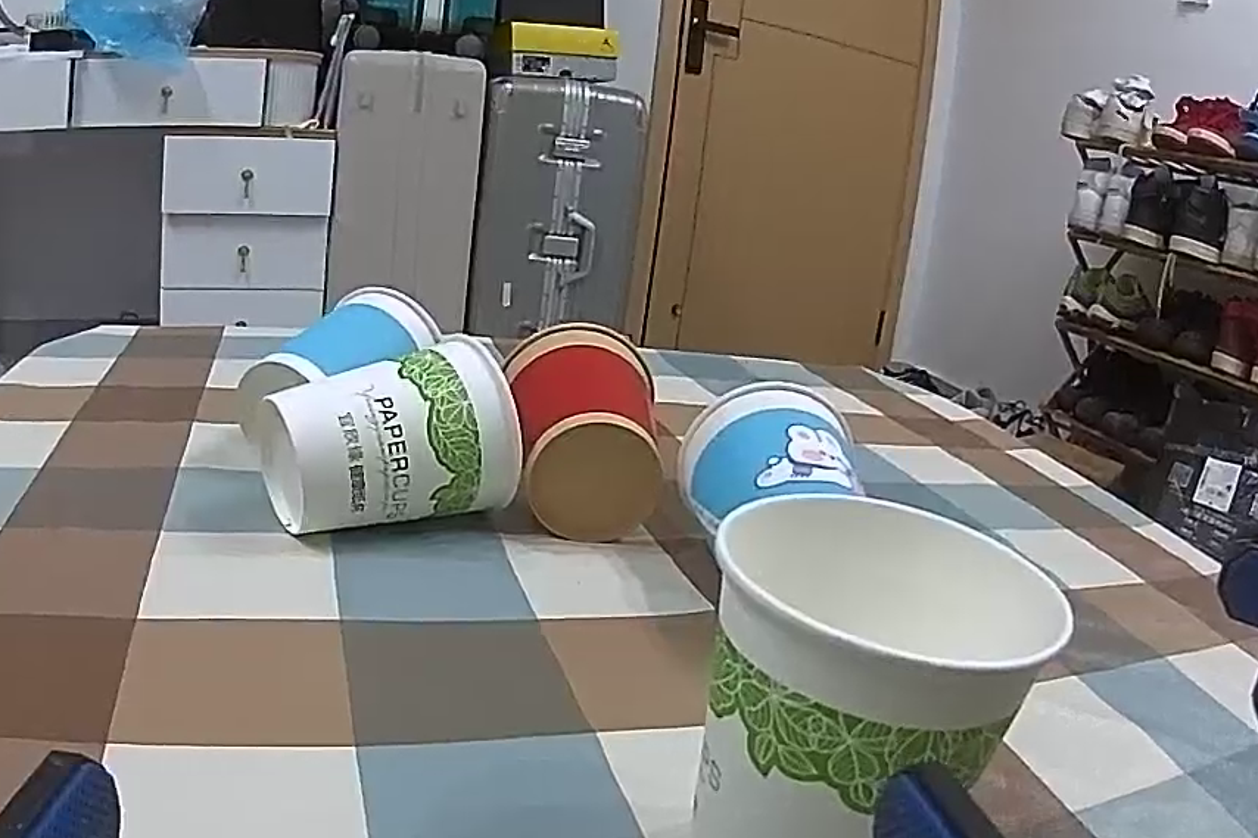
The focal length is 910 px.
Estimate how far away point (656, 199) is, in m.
3.37
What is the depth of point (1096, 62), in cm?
249.0
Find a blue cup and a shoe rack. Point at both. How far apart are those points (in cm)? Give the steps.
Blue cup: at (766, 442), depth ~ 35.2 cm
Shoe rack: at (1217, 168), depth ~ 181.0 cm
Gap across the image ~ 213.1 cm
Depth gap = 181.0 - 35.2 = 145.8 cm
Straight-line distance = sqrt(gap across the image**2 + depth gap**2) = sqrt(213.1**2 + 145.8**2) = 258.2 cm
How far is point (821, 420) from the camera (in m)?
0.36
